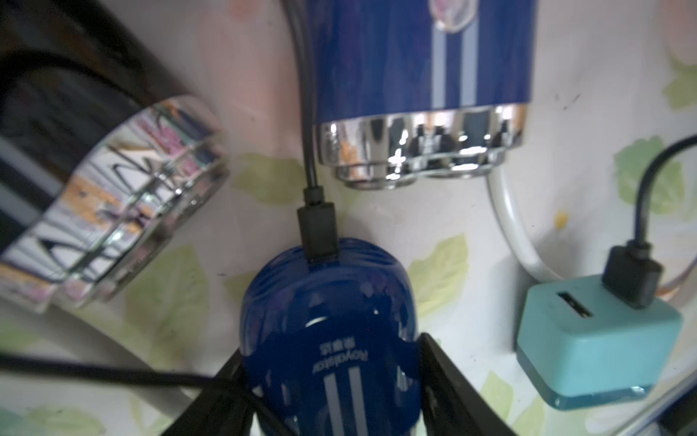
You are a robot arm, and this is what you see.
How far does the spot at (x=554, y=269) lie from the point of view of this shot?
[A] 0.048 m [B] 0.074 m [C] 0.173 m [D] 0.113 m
[D]
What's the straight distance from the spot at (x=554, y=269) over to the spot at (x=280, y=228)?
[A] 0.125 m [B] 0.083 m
[A]
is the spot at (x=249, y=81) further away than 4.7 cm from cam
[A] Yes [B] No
[A]
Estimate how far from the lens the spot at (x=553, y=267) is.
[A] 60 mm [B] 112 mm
[B]
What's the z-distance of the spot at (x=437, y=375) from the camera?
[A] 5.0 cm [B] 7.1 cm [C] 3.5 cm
[B]
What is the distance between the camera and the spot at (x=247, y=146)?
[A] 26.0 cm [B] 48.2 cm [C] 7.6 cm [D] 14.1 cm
[C]
